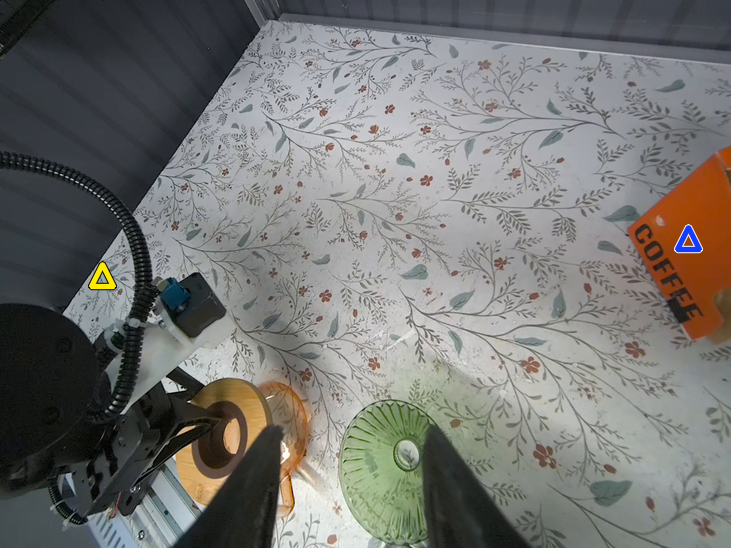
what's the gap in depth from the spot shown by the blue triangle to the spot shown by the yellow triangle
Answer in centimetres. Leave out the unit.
28.2
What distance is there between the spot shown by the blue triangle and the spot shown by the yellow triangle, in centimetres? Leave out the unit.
80.6
